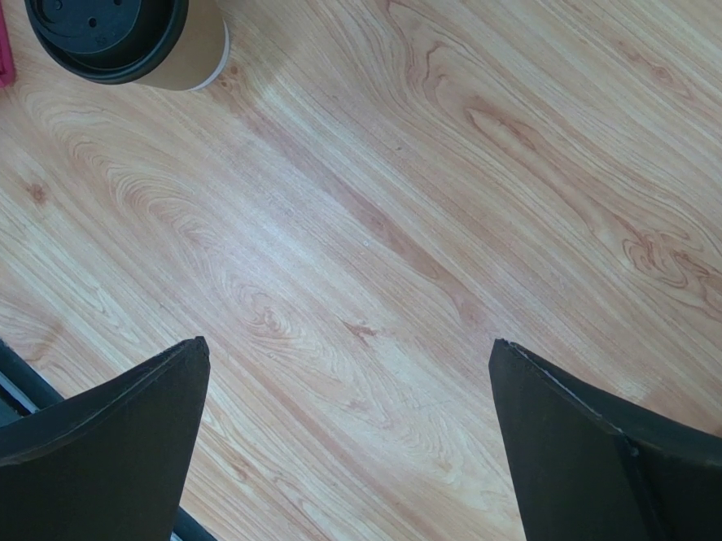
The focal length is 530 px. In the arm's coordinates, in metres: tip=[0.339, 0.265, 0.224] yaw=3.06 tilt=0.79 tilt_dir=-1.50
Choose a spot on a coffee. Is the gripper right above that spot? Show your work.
Coffee: at (129, 37)
Spot straight below the gripper: (397, 285)
Error right in the picture ≈ -0.124 m
Error up in the picture ≈ 0.130 m
Picture right, in the arm's axes = (cos(yaw), sin(yaw)) = (cos(3.06), sin(3.06)) = (-0.997, 0.082)
Picture up, in the arm's axes = (-sin(yaw), cos(yaw)) = (-0.082, -0.997)
Move = error right * picture right + error up * picture up = -0.124 * (-0.997, 0.082) + 0.130 * (-0.082, -0.997) = (0.113, -0.140) m
New position = tip + move = (0.339, 0.265) + (0.113, -0.140) = (0.452, 0.125) m
Length of the move = sqrt(0.113^2 + (-0.140)^2) = 0.180 m
Lined up (within 0.02 m)? 0.180 >= 0.02, so no
